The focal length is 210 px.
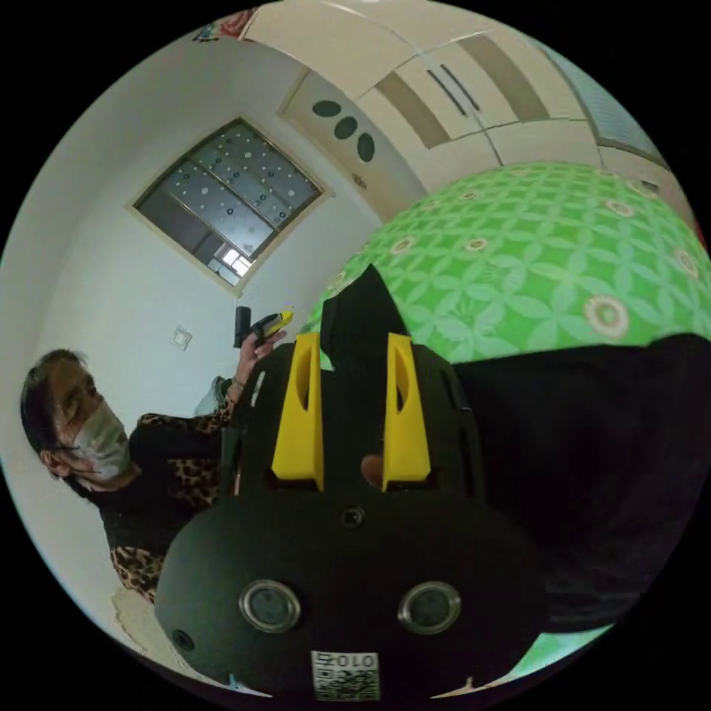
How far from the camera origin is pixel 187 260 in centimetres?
154.5

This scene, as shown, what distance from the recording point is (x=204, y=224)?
1556 millimetres

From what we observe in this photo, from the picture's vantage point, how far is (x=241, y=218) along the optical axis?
5.736 ft

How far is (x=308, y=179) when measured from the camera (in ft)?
6.14

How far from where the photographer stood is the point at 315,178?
1.89 meters
